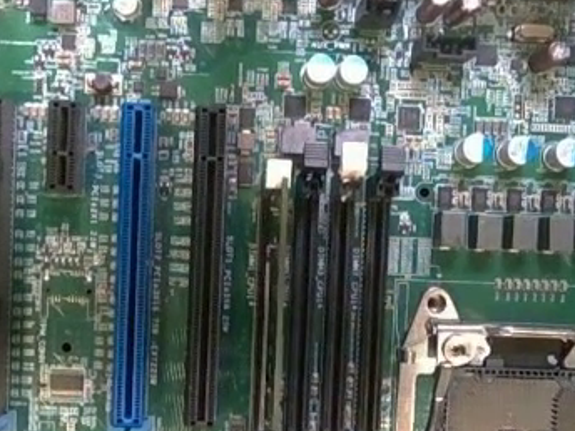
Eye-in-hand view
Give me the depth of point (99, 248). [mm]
about 185 mm
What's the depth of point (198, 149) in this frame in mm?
about 185 mm
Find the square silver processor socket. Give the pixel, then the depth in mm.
(519, 430), 195 mm
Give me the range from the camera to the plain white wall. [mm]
not visible
